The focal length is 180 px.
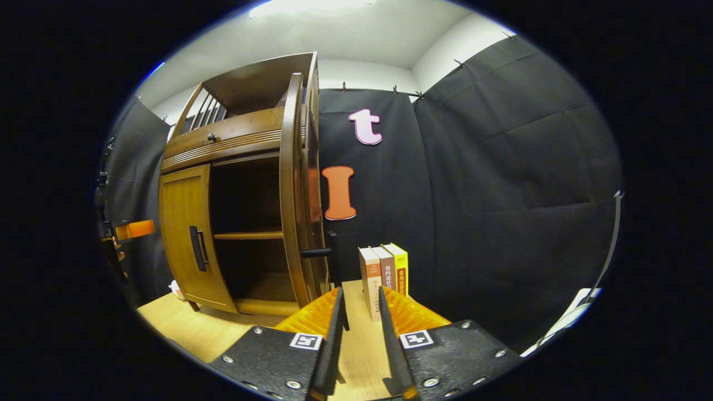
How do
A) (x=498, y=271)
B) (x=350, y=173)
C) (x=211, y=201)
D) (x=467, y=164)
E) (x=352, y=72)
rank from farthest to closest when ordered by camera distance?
(x=352, y=72), (x=350, y=173), (x=467, y=164), (x=498, y=271), (x=211, y=201)

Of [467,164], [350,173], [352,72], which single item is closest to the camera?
[467,164]

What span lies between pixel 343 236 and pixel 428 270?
608mm

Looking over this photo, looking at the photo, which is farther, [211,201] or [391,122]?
[391,122]

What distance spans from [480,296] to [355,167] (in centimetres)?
109.9

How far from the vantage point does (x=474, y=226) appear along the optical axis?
30.31 inches

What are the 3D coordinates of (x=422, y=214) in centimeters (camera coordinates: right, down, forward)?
(39.9, 6.4, 104.3)

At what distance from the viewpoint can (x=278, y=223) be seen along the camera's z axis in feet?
2.58

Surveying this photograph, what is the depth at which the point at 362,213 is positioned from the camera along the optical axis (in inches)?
40.11

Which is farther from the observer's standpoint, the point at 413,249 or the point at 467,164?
the point at 413,249

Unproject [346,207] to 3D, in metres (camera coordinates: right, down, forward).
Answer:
(-0.065, 0.016, 1.011)

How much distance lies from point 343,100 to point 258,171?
2.911 ft

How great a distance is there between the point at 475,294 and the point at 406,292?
554 millimetres

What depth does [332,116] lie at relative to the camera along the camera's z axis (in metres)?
1.03

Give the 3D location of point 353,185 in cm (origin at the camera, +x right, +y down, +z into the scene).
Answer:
(-2.1, -13.0, 102.3)

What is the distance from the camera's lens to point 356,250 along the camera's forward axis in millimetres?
1004

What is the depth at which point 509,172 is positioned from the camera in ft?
1.83

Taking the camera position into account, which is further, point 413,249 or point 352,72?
point 352,72

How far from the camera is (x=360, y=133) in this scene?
1.04 m

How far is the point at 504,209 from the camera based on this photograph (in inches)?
23.46

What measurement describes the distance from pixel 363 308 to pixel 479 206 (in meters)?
0.76

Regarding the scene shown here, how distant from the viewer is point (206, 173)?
367mm

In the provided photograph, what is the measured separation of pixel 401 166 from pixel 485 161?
1.684 ft
